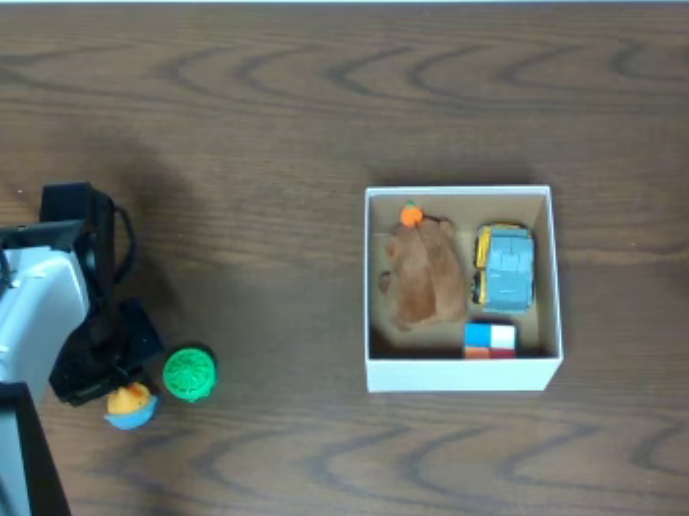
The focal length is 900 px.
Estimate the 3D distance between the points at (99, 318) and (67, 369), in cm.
10.9
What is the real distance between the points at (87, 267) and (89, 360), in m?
0.14
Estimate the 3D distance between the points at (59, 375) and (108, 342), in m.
0.07
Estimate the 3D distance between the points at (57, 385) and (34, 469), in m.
0.34
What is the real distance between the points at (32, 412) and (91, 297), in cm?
20.0
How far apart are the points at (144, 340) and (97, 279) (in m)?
0.16
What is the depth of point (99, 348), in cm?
75.9
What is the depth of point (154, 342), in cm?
81.2
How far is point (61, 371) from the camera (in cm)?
79.5
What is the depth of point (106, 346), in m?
0.76
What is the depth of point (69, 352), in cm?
75.4
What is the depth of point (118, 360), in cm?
79.1
